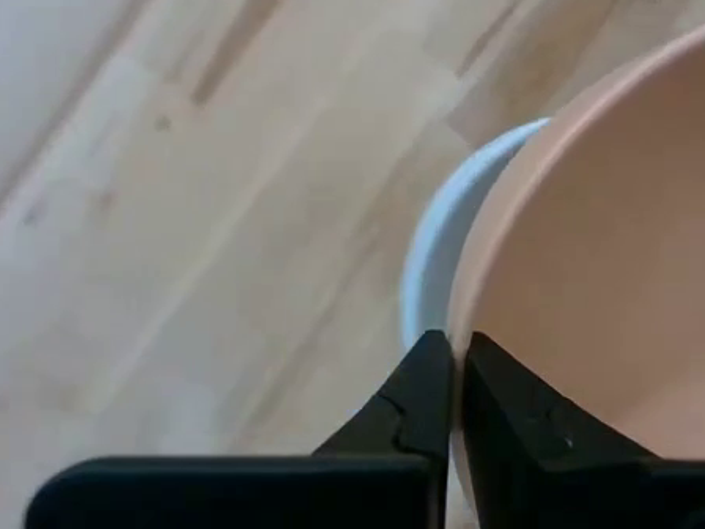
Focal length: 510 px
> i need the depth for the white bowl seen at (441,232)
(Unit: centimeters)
26 cm
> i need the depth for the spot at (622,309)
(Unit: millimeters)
122 mm
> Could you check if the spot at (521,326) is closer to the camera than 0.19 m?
Yes
